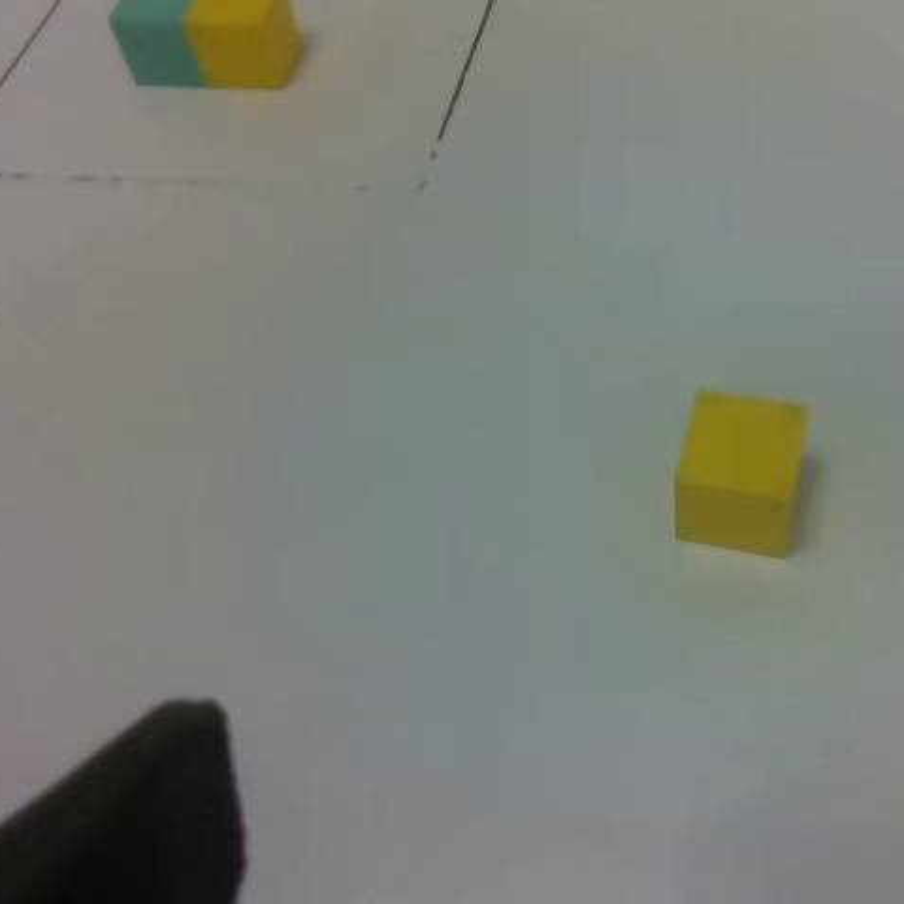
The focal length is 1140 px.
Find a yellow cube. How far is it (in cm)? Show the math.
Pixel: (741, 473)
Endpoints: (726, 548), (751, 397)
Size in the image = sqrt((751 - 726)^2 + (548 - 397)^2) = 153 px
Physical size: about 5.4 cm
Depth = focal length * physical size / size in the image = 1140 * 5.4 / 153 = 40.2 cm
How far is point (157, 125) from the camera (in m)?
0.583
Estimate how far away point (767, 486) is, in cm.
38.4
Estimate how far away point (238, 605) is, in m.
0.406
